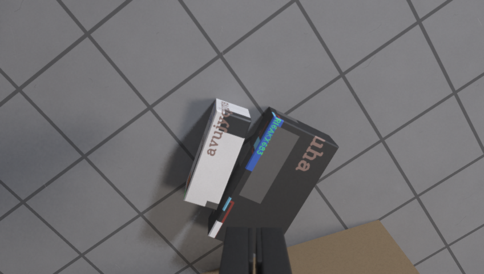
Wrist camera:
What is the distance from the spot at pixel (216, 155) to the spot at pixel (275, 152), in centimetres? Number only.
4

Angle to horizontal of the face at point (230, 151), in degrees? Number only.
0

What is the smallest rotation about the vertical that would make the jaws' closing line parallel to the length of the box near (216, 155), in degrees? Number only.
70

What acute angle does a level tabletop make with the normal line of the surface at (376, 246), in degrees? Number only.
0

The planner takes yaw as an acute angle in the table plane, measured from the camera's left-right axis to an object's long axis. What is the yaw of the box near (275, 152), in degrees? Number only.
63

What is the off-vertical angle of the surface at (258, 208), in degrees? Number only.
90

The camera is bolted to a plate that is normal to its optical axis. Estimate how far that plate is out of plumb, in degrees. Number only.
70

